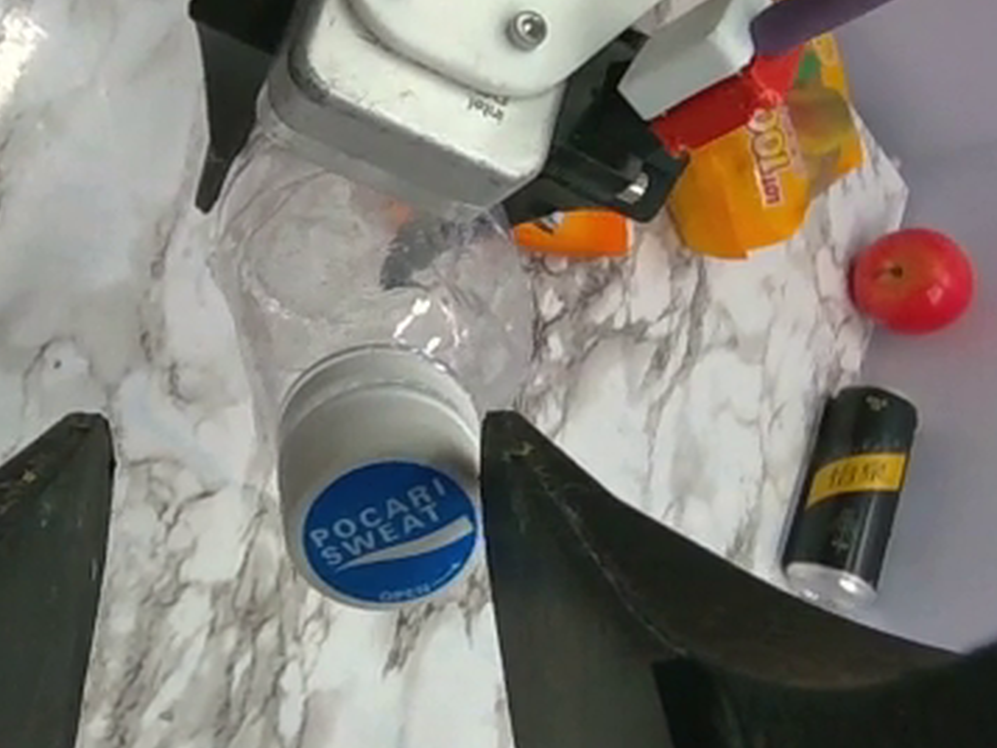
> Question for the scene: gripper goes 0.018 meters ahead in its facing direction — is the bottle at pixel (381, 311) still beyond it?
Yes
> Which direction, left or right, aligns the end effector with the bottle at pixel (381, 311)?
I'd say right.
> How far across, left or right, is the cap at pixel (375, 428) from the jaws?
Roughly 0.011 meters to the right.
